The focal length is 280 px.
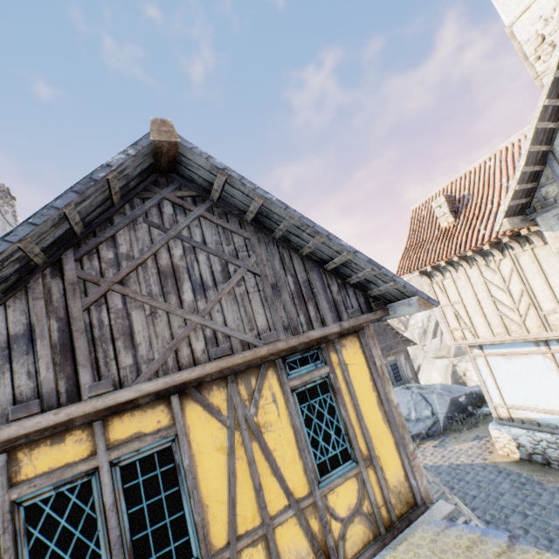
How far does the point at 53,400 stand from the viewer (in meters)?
2.71

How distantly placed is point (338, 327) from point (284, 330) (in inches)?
35.3

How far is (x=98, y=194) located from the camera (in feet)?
10.0

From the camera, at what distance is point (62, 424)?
2.87 metres

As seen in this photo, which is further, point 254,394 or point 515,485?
point 515,485

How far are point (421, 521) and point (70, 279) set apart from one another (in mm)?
5612

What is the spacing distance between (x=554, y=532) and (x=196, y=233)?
1033cm

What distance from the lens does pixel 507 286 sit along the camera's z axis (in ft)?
27.2

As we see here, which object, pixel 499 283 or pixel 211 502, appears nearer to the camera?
pixel 211 502

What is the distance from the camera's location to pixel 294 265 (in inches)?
171

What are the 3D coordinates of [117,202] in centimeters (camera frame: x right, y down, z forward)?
(-200, -96, 346)

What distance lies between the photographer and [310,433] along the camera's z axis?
3922mm

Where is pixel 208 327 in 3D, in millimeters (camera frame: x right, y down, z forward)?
(-903, 615, 3545)

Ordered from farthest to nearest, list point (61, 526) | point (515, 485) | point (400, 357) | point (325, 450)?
point (400, 357), point (515, 485), point (325, 450), point (61, 526)

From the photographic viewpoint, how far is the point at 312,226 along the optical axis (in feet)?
12.7

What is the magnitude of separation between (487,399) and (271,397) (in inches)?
404

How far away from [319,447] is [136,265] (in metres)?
3.44

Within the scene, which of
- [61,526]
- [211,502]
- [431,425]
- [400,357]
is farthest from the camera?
[400,357]

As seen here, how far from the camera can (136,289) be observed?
11.0 feet

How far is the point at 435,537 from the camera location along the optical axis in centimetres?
357

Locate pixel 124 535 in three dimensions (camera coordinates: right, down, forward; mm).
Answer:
(-1574, 2603, 2838)

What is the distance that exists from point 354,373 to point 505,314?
697 centimetres

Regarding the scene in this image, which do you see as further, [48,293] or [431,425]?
[431,425]
